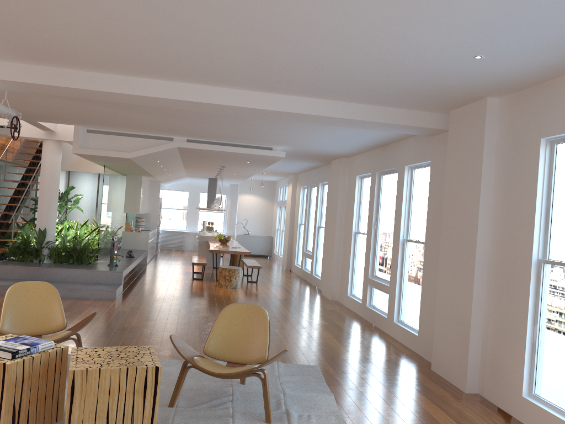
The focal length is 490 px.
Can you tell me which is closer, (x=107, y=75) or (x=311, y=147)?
(x=107, y=75)

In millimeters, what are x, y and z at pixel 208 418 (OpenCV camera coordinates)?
(-544, 1526, 3613)

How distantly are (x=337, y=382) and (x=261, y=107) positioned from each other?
9.30 feet

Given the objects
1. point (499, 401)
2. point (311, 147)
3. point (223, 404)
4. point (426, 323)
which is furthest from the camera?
point (311, 147)

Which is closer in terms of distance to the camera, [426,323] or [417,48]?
[417,48]

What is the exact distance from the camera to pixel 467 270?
4.73 metres

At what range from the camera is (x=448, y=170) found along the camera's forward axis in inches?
206

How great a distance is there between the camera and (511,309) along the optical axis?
167 inches

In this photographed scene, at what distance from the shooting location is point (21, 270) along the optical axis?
26.5 ft

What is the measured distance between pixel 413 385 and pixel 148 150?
17.8 ft

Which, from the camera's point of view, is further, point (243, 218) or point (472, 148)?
point (243, 218)

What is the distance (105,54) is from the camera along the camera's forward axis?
4.18 m

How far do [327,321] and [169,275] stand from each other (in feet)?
15.7

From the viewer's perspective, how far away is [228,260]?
50.1 ft

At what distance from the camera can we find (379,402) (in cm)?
421

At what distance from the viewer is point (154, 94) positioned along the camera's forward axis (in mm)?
4904

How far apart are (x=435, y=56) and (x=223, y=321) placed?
2736 mm

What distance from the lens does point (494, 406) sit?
433 centimetres

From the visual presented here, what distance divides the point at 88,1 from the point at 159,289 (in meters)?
6.67

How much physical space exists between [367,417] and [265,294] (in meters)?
5.58

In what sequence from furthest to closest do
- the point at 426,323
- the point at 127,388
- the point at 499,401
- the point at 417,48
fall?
the point at 426,323 > the point at 499,401 > the point at 417,48 > the point at 127,388

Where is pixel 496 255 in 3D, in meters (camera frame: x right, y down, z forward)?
(1.97, 0.40, 4.51)

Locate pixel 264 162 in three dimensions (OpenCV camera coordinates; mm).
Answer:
(-354, -957, 9375)
